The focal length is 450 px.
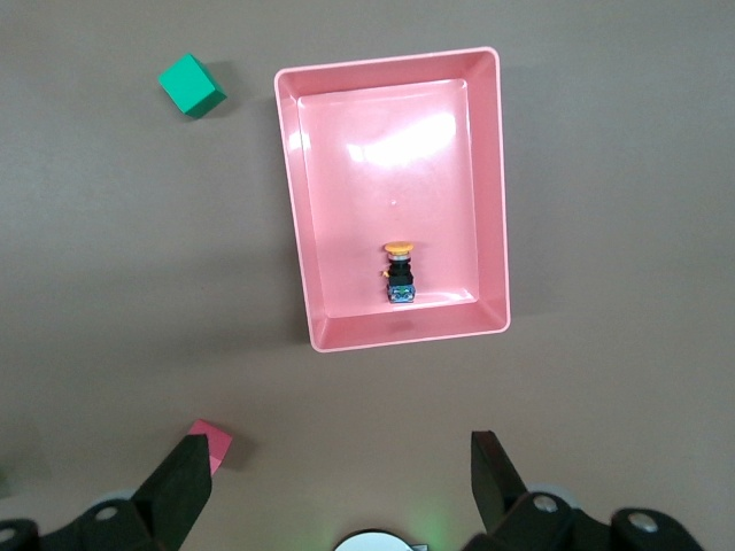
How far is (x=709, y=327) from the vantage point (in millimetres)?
648

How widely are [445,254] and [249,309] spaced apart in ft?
0.925

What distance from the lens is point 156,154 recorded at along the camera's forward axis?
569 mm

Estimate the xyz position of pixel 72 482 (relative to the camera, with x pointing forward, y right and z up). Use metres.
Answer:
(0.677, -0.457, -0.316)

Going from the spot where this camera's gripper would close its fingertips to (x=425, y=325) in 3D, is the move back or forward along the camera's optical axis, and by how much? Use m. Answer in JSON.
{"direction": "forward", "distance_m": 0.413}

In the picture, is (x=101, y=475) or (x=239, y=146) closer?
(x=239, y=146)

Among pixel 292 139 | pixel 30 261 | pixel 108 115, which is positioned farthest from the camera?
pixel 30 261

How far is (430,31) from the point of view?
0.545 m

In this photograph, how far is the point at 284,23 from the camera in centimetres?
53.8

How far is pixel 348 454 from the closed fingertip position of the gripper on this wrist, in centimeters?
55.7

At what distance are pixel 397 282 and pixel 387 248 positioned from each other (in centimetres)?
4.8

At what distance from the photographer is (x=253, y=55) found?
545mm

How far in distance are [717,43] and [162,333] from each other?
82.4 cm

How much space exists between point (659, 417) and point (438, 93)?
58.9 cm

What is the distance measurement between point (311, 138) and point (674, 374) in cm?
63.3

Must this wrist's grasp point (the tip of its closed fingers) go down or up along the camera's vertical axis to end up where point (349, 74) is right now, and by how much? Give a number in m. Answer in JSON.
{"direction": "up", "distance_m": 0.288}

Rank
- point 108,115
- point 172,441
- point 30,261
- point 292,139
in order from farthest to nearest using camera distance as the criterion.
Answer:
point 172,441 → point 30,261 → point 108,115 → point 292,139

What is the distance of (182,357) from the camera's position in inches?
24.99

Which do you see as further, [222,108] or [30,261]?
[30,261]

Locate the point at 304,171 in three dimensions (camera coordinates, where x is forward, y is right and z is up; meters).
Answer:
(0.579, -0.085, 0.138)

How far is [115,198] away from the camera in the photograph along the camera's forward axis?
22.81 inches

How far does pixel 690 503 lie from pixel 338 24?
900mm

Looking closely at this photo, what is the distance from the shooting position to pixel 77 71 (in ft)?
1.781

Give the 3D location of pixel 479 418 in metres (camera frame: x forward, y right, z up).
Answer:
(0.672, 0.166, -0.214)

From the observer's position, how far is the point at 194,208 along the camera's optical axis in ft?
1.924

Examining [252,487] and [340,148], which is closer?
[340,148]

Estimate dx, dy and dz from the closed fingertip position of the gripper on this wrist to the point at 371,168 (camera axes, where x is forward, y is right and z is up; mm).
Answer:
(419, 13, 203)
